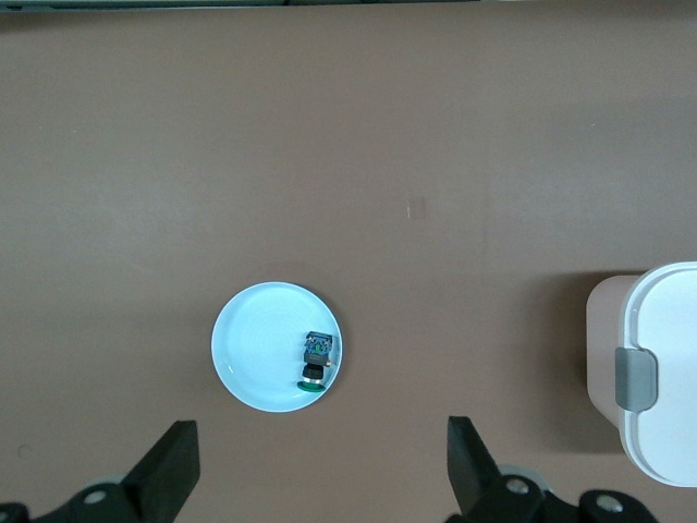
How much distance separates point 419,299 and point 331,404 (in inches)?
7.77

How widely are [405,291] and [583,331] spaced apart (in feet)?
0.826

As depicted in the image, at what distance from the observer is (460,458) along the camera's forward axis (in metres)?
0.131

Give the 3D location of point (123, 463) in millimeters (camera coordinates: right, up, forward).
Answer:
(-342, -296, 626)

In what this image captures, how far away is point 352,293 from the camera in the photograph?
596mm

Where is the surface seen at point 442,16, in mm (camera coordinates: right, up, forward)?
(124, 341, 572)

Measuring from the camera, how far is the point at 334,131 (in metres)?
0.587

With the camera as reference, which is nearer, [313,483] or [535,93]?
[535,93]

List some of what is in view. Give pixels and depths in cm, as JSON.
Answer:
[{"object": "box", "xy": [664, 371], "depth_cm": 42.5}, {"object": "light blue plate", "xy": [256, 349], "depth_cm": 60.3}]

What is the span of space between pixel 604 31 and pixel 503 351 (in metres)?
0.454

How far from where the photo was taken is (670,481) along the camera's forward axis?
0.431 metres

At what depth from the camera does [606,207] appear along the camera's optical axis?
572 millimetres

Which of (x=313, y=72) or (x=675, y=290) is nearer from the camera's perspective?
(x=675, y=290)

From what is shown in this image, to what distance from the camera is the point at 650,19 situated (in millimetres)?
558

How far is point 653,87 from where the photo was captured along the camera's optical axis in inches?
22.10

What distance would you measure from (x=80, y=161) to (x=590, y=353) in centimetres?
76.1

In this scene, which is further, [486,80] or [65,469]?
[65,469]

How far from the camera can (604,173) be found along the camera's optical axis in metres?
0.570
